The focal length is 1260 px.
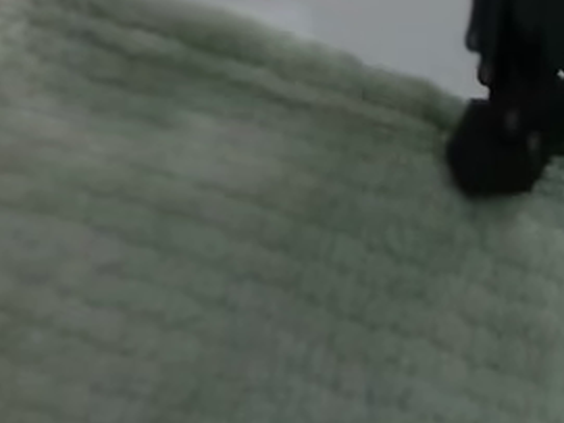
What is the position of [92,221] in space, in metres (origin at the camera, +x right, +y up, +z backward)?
(-0.043, -0.002, -0.292)

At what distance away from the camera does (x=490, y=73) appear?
10.41 inches

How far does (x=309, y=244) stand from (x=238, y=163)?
0.029m

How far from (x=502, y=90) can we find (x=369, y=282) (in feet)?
0.177

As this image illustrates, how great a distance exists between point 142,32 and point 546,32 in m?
0.119

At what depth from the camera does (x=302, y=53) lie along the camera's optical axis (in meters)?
0.322

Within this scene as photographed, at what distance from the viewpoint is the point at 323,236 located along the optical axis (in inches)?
11.52

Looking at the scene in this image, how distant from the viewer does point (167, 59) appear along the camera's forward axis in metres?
0.321

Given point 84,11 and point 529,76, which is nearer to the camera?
point 529,76

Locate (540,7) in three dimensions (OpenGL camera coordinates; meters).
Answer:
(0.050, 0.039, -0.242)

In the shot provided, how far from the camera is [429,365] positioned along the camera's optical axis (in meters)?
0.274

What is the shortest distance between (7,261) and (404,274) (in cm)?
8.8

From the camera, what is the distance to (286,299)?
28.2cm

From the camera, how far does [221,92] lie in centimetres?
31.8

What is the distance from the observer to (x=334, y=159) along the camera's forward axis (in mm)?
308

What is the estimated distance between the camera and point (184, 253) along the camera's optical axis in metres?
0.288

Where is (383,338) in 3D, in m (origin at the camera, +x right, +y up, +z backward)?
(0.022, -0.028, -0.278)

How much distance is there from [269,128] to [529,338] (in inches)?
3.27

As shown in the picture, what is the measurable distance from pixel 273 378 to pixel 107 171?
0.218 feet
